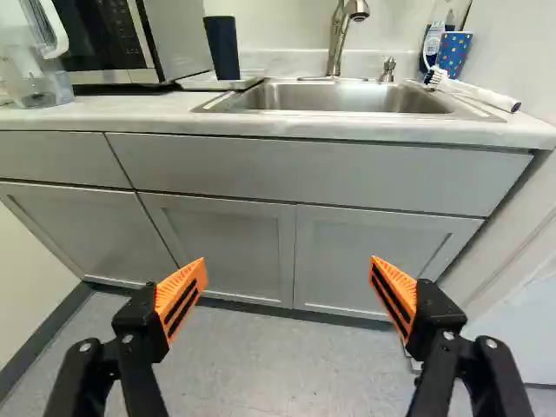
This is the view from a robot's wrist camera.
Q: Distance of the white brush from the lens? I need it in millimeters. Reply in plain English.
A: It's 474 mm away.
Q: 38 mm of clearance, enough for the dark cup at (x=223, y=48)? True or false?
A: False
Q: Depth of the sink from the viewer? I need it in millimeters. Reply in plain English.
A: That's 748 mm.
